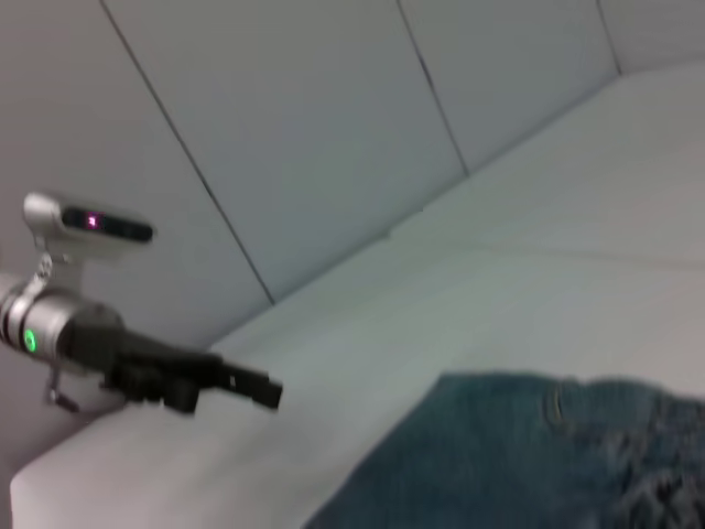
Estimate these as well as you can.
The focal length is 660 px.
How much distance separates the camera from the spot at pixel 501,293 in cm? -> 67.1
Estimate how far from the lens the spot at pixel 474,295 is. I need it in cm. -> 69.3
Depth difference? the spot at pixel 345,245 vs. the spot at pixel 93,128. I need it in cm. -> 19.0
